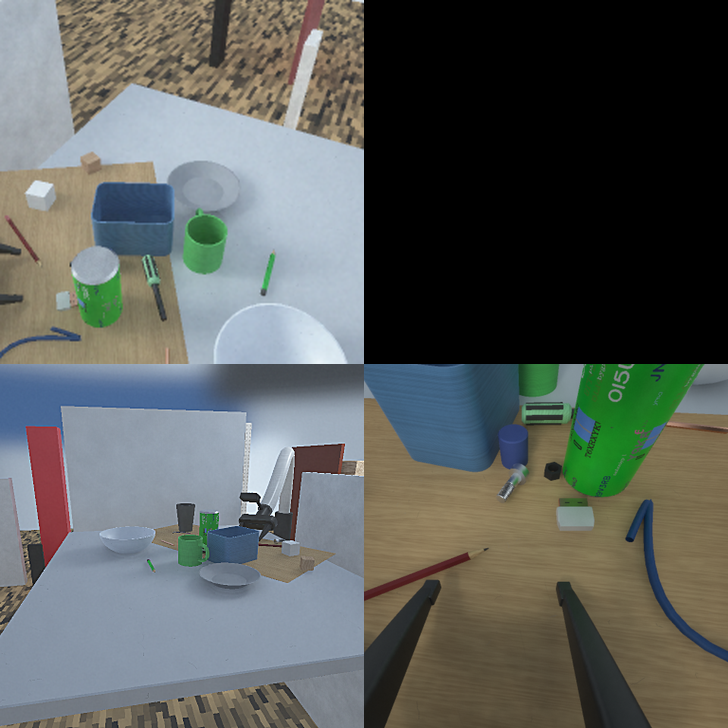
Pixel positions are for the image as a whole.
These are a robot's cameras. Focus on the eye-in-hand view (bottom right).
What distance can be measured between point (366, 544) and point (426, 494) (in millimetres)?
68

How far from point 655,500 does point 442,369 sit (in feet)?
0.655

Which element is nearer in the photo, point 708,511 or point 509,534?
point 509,534

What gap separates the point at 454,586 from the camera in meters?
0.139

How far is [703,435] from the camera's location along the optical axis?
9.80 inches

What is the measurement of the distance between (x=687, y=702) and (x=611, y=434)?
170 millimetres

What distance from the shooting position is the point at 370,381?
13.1 centimetres

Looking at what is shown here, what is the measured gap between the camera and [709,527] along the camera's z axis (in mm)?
187

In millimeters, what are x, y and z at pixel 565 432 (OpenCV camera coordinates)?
(20, -135, 235)

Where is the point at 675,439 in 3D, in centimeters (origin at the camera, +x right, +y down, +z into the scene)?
(14.4, -12.2, 24.2)

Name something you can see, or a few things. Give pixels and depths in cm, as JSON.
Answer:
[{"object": "plug", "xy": [574, 515], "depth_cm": 17.0}, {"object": "can", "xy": [620, 421], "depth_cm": 12.7}, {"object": "pencil", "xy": [376, 591], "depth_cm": 12.4}, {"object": "cylinder", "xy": [513, 445], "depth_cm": 17.4}, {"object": "bolt", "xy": [516, 478], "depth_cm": 17.7}, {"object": "nut", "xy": [553, 468], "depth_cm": 20.0}]

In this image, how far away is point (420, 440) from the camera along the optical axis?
170 mm

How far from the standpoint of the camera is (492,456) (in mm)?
198

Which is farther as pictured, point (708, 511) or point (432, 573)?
point (708, 511)

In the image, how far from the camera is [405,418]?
153 millimetres

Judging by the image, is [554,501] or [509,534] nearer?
[509,534]

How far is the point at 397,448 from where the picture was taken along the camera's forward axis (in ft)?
0.661

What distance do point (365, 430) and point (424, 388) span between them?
0.162 metres
